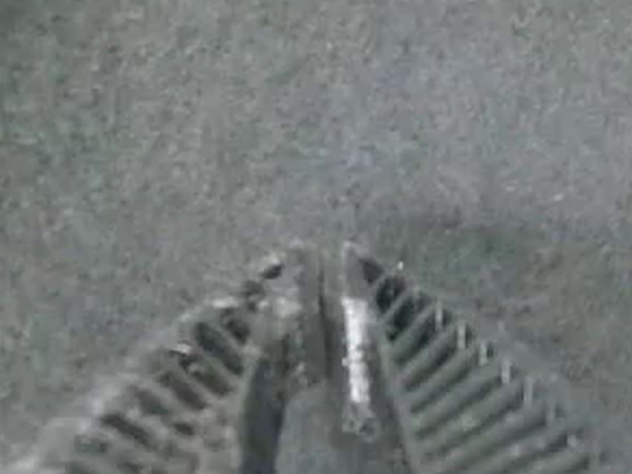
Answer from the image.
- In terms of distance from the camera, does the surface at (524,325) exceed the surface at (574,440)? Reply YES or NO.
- YES
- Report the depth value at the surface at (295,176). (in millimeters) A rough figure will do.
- The depth of the surface at (295,176) is 140 mm.
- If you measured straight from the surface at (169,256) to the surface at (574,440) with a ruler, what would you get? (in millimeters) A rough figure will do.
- The Euclidean distance from the surface at (169,256) to the surface at (574,440) measures 66 mm.
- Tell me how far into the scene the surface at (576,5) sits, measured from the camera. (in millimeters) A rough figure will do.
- The camera sees the surface at (576,5) at a depth of 139 mm.
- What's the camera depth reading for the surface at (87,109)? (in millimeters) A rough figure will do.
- The surface at (87,109) sits 138 mm from the camera.
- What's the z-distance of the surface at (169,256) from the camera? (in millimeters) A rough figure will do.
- The estimated depth of the surface at (169,256) from the camera is 140 mm.
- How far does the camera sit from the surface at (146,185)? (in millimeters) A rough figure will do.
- The z-distance from the camera to the surface at (146,185) is 139 mm.
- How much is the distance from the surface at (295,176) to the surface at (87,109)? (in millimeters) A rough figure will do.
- The distance from the surface at (295,176) to the surface at (87,109) is 30 mm.
